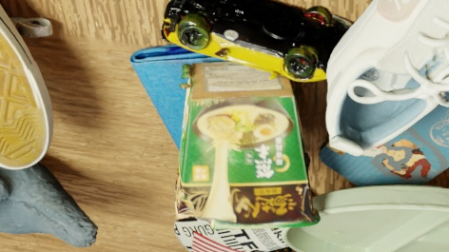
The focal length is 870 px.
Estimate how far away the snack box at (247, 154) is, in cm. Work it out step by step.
Edge pixels: (242, 64), (242, 227)
Actual size ≈ 13.1 cm
Apparent size = 227 - 64 = 163 px
Distance = focal length * actual size / apparent size = 870 * 13.1 / 163 = 69.9 cm
